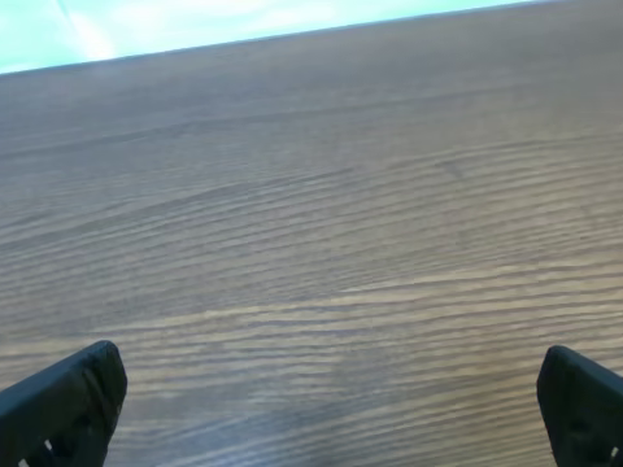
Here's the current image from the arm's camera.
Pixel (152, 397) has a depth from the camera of 26.0 centimeters.
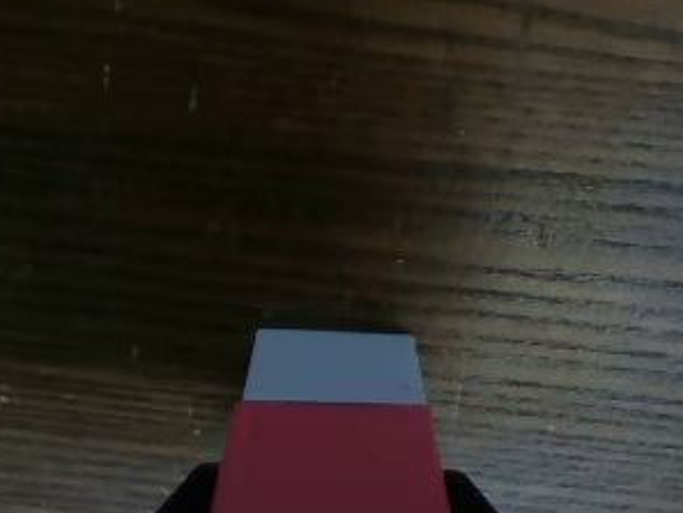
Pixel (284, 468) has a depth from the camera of 8.2 centimeters.
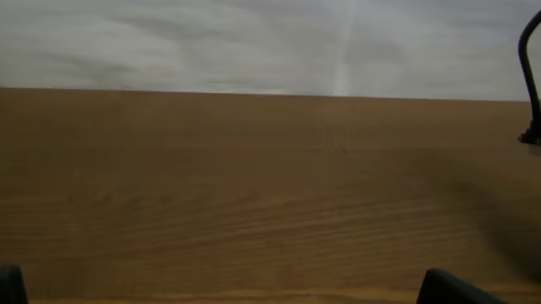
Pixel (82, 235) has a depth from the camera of 33.8 centimeters.
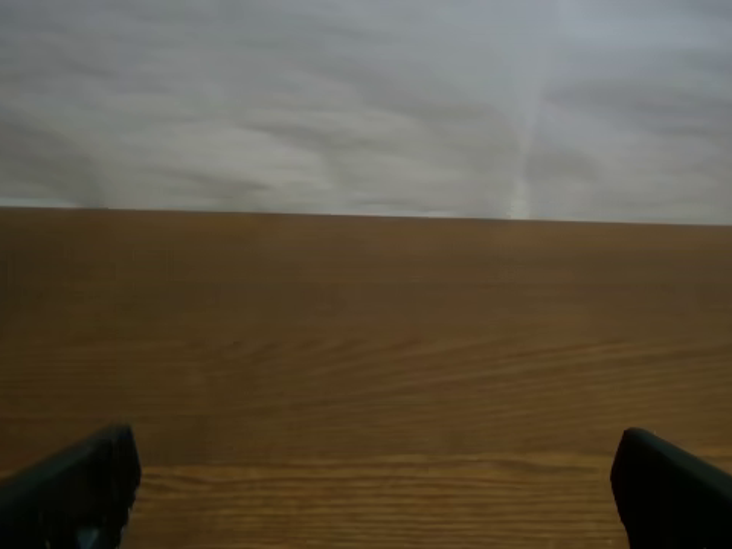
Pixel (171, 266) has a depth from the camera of 50.5 centimeters.
